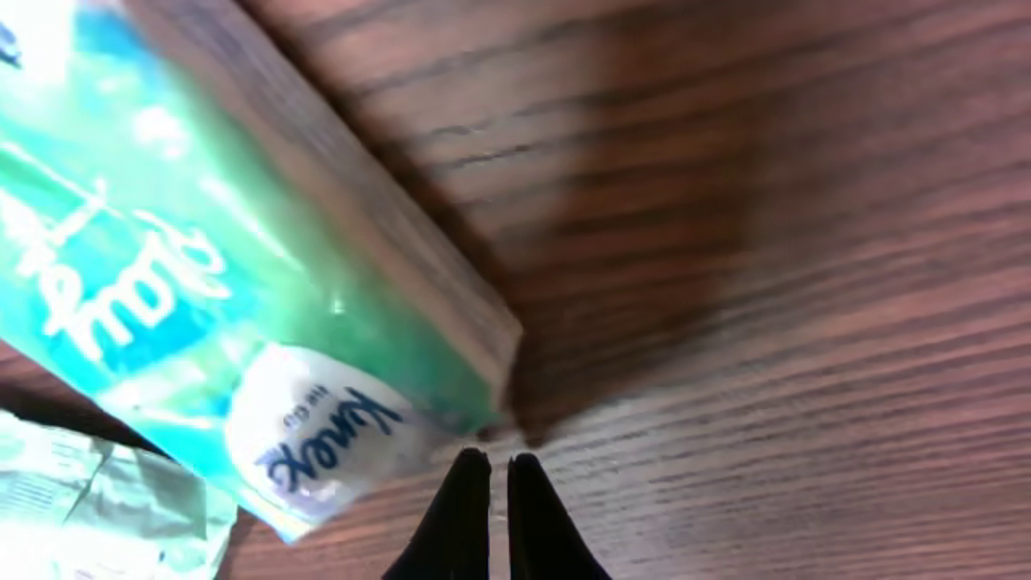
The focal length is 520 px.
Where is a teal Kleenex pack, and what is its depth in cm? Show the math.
Location: (210, 308)
Endpoints: (63, 379), (346, 127)
Size in pixels = sqrt((346 - 63)^2 + (379 - 127)^2) = 379 px
Physical size ≈ 5.5 cm
Distance = focal length * physical size / size in pixels = 520 * 5.5 / 379 = 7.5 cm
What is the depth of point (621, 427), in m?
0.098
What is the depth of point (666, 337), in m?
0.088
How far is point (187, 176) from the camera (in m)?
0.063
